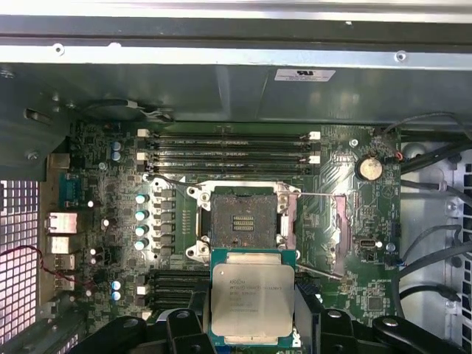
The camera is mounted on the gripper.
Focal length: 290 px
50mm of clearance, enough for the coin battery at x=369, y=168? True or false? true
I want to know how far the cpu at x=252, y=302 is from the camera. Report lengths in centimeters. 15.2cm
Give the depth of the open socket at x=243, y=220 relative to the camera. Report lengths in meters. 0.264m
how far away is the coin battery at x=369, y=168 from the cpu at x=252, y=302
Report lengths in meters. 0.173m
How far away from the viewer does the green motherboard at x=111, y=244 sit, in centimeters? 26.7cm
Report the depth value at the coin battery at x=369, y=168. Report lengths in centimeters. 26.2cm
